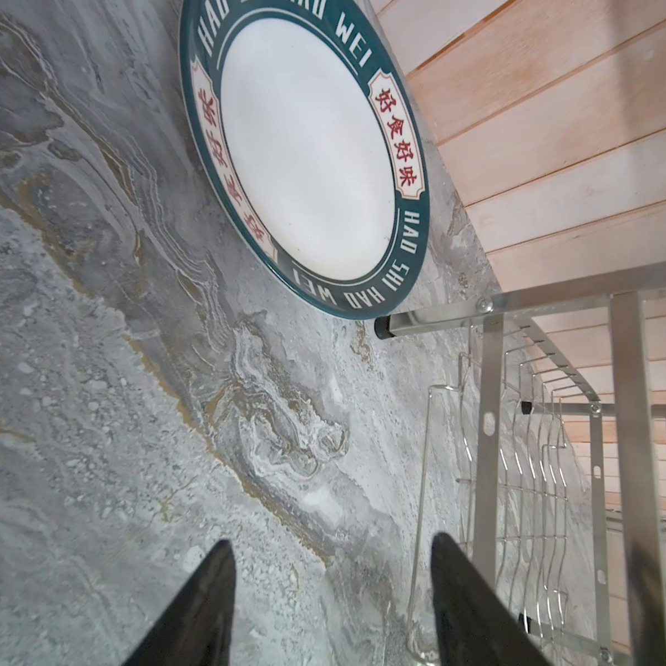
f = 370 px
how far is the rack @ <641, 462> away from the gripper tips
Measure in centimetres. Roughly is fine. 13 cm
